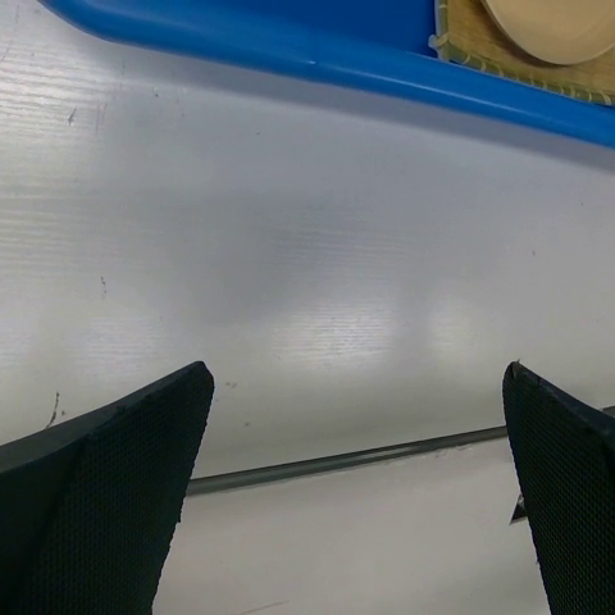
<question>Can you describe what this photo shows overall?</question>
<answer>The view looks down on a pale, scuffed surface with faint reflections of light and a dark strip running across its lower part. A bright blue object with a rounded rim sits along the top, with something woven and a round beige item at the upper right. Two dark, textured gripper fingers reach in from the lower corners.</answer>
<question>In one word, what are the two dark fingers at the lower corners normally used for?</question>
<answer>Gripping</answer>
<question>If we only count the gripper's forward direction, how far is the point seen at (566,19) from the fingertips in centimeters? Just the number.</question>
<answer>34.3</answer>
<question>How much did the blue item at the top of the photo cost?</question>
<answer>Can't tell from the photo.</answer>
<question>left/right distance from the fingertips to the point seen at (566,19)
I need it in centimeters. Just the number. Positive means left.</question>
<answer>-15.4</answer>
